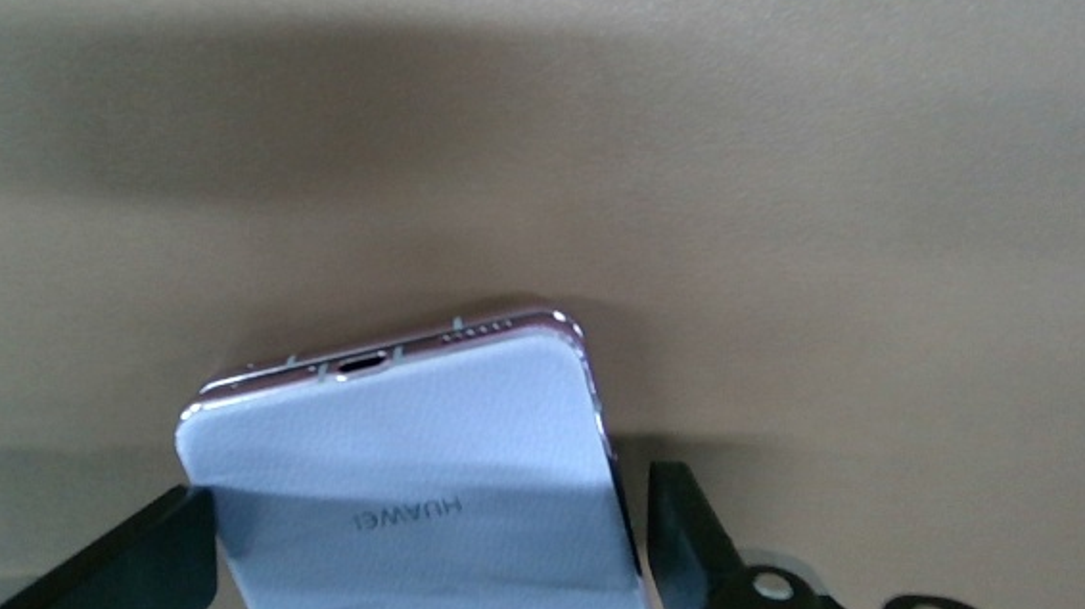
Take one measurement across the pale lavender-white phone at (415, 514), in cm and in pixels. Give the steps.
Physical span ≈ 7.3 cm
Endpoints: (228, 558), (611, 469)
Span in the image = √((611 - 228)² + (558 - 469)²) = 393 px
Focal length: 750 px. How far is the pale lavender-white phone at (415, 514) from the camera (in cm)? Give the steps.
Depth = focal length × physical span / span in the image = 750 × 7.3 / 393 = 13.9 cm
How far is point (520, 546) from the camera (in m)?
0.137
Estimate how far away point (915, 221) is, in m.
0.140
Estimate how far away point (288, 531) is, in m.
0.136
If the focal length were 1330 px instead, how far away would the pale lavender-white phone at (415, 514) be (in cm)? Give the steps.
Depth = focal length × physical span / span in the image = 1330 × 7.3 / 393 = 24.7 cm
